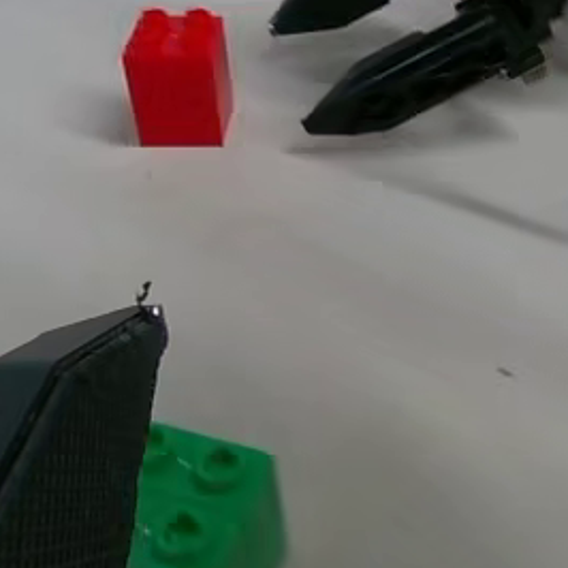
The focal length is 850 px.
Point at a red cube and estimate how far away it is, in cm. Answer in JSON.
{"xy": [176, 58], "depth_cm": 29.7}
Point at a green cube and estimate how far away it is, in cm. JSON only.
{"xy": [208, 545], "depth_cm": 15.6}
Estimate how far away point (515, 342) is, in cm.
24.9
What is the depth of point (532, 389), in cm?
23.5
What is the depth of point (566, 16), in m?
0.29
